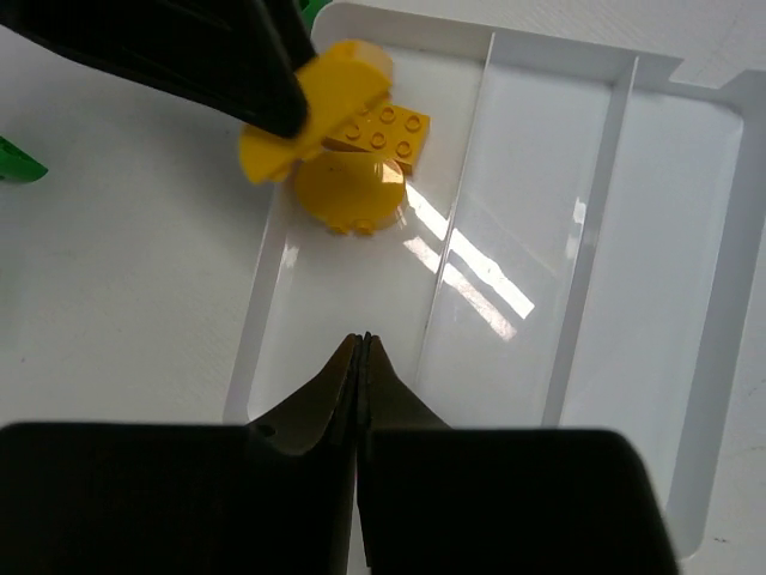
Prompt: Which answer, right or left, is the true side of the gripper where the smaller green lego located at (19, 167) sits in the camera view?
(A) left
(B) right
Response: A

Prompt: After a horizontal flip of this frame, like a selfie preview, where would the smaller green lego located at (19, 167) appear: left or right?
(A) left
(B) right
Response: B

